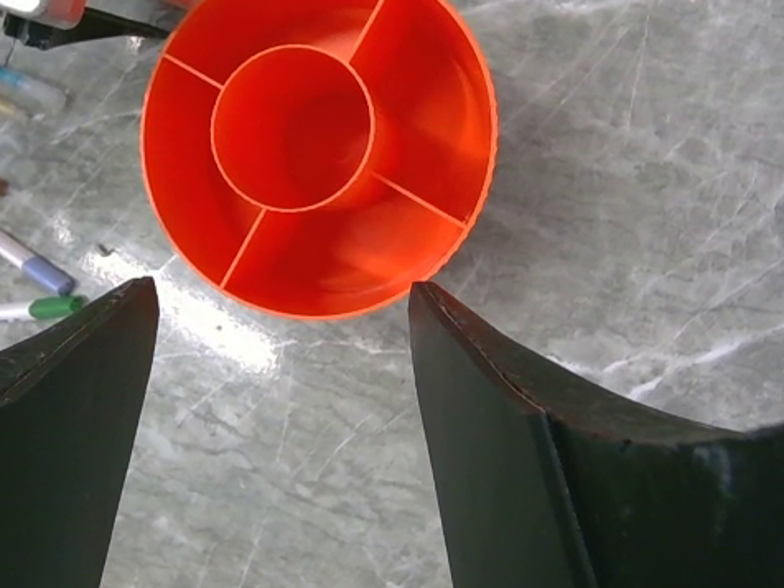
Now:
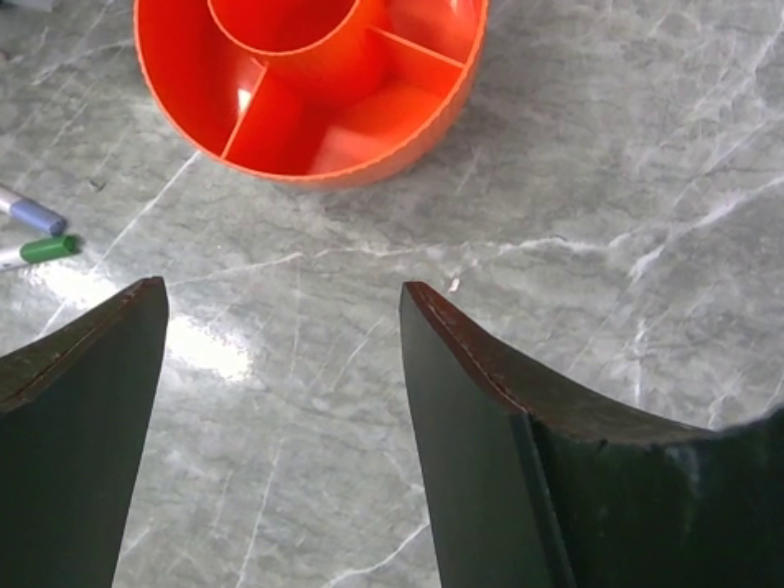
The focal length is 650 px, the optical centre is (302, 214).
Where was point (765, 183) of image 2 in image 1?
[773, 326]
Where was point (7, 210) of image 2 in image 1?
[19, 266]
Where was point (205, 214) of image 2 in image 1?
[206, 291]
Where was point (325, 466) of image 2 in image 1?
[304, 552]
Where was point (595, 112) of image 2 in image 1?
[602, 233]
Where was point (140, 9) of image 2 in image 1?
[147, 115]
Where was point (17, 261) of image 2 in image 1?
[26, 316]
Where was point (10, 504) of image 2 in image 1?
on the gripper
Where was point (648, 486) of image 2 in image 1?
on the gripper
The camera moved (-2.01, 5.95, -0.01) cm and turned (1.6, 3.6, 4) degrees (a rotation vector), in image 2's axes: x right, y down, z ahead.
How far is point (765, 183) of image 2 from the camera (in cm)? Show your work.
In image 1: (773, 326)
Lens distortion: small
With the camera's turn undone = (773, 326) rotated by (-1.6, -3.6, -4) degrees = (722, 309)
Shift in y = 309 - 183 = 126 px
Pixels from centre = 309 - 214 = 95 px
Depth = (focal length * move down - pixels from centre * move ahead) / shift = (650 * 5.95 - 95 * (-0.01)) / 126 = (3867.5 - (-0.95)) / 126 = 3868.45 / 126 = 30.7 cm
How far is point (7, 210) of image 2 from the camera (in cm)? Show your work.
In image 1: (19, 266)
Lens distortion: small
With the camera's turn undone = (19, 266) rotated by (-1.6, -3.6, -4) degrees = (-27, 308)
Shift in y = 308 - 210 = 98 px
Pixels from centre = 308 - 214 = 94 px
Depth = (focal length * move down - pixels from centre * move ahead) / shift = (650 * 5.95 - 94 * (-0.01)) / 98 = (3867.5 - (-0.94)) / 98 = 3868.44 / 98 = 39.5 cm
